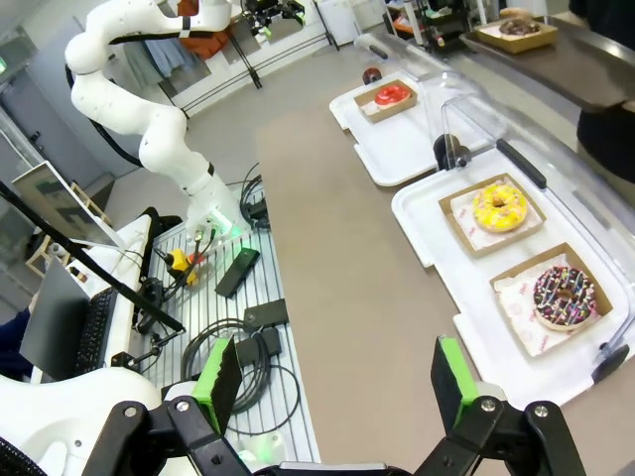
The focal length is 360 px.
whats closer to the camera point <283, 254> or the yellow donut at <500, 207> The yellow donut at <500, 207>.
What is the distance between the camera and point <482, 73>, in cm? 241.1 cm.
If I'm looking through this camera, how far away is point <326, 358>, in cm? 53.3 cm.
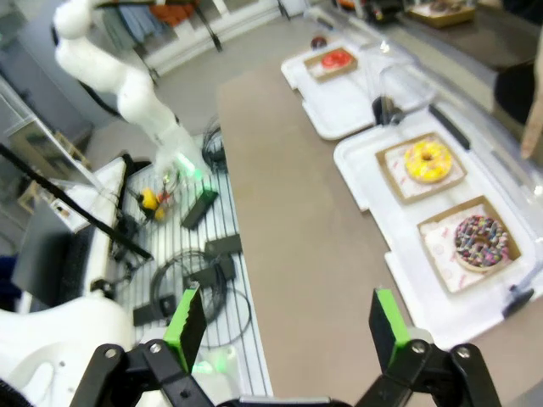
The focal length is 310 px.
whats closer to the camera point <93, 137> or the sprinkled donut at <481, 242> The sprinkled donut at <481, 242>.
What is the distance between the camera and point <265, 249>, in cm? 59.0 cm.
If I'm looking through this camera, how far away is point <344, 346>, in cm? 43.2 cm.
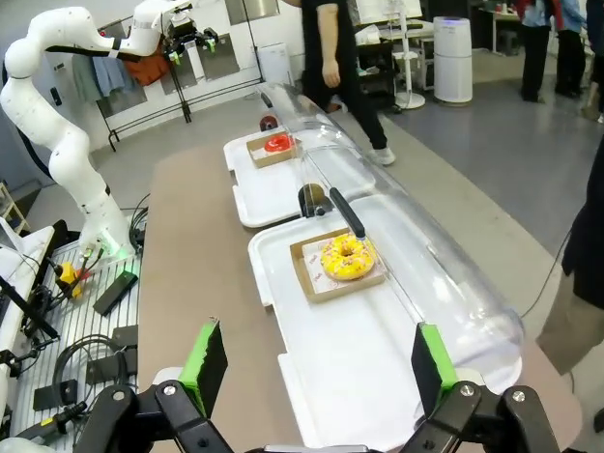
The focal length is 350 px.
whats closer to the camera point <9, 199> or the yellow donut at <347, 256> The yellow donut at <347, 256>.
What is the distance between the camera and point <457, 407>, in cm? 8.0 cm.
If I'm looking through this camera, how far away is point <278, 328>, in cm? 53.5 cm.
